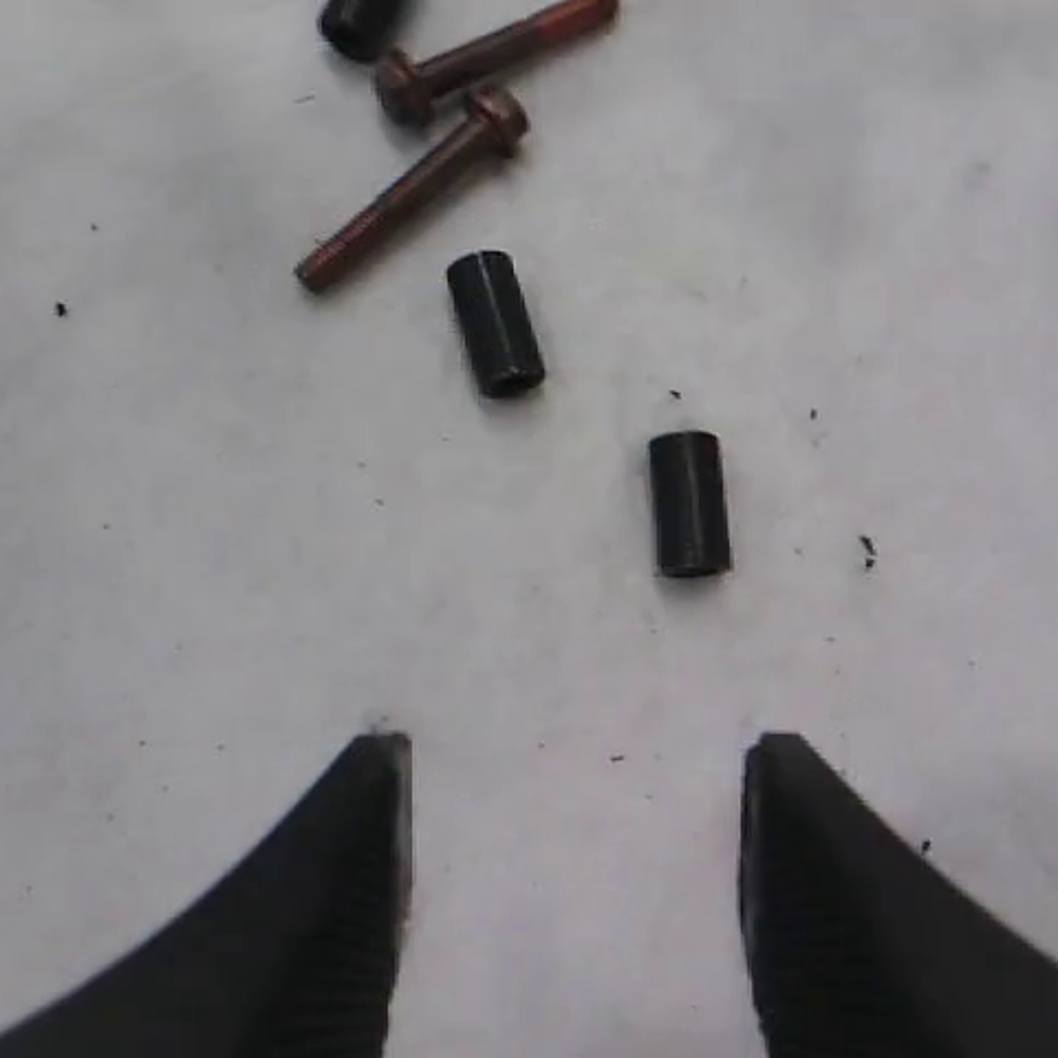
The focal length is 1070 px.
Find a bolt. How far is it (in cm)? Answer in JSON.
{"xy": [497, 126], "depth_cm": 27.7}
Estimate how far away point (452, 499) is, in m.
0.266
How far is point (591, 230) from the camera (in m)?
0.284
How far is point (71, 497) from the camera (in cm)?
26.0
